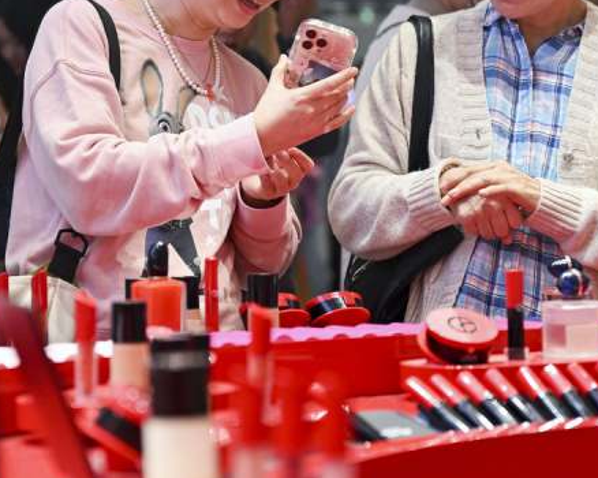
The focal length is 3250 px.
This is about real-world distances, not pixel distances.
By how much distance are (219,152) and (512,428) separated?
0.95 m

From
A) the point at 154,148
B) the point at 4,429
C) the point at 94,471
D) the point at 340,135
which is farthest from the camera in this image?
the point at 340,135

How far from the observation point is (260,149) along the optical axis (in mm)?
5252

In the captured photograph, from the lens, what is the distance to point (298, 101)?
533 cm

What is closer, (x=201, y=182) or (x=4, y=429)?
(x=4, y=429)

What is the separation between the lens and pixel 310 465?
11.5 ft

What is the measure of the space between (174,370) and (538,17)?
3525 millimetres

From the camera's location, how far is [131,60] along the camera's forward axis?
5480 mm

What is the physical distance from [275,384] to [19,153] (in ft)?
4.67

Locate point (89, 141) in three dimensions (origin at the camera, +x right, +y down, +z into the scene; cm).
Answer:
(-33, -16, 520)

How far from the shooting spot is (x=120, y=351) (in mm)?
4006

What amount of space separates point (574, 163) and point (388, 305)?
46 centimetres

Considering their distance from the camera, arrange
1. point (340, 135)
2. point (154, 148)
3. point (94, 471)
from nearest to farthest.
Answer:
point (94, 471)
point (154, 148)
point (340, 135)

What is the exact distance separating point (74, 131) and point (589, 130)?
1.25 meters

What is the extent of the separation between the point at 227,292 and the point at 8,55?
3.71 meters

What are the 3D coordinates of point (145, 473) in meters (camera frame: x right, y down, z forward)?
(-0.14, 0.22, 3.05)

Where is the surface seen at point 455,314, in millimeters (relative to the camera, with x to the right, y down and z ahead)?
(242, 117, 5033)

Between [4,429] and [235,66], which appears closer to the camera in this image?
[4,429]

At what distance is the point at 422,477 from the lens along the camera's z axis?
13.7 feet

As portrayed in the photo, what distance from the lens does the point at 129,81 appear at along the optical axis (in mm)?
5468

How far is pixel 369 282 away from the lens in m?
6.25

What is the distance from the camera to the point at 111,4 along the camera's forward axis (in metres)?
5.56

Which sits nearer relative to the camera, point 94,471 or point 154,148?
point 94,471
